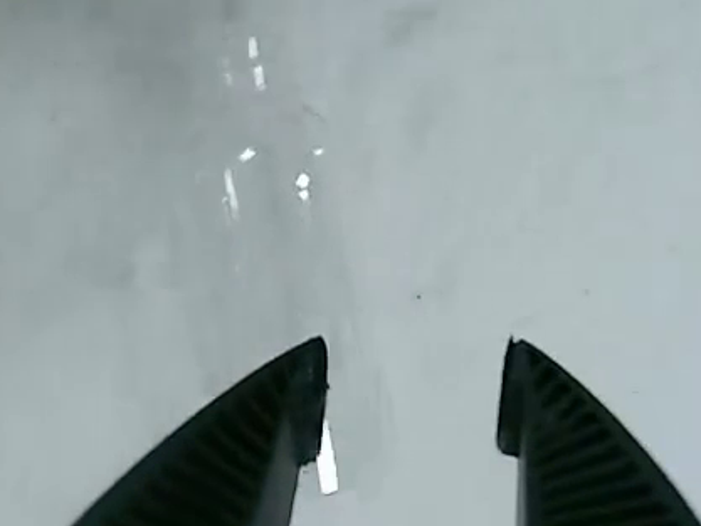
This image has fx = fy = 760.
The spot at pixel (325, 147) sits 21.9 cm from the camera.
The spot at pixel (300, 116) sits 21.5 cm from the camera.
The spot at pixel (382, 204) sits 22.9 cm from the camera.
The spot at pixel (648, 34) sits 26.4 cm from the camera.
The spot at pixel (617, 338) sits 27.8 cm from the camera.
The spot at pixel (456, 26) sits 23.2 cm from the camera.
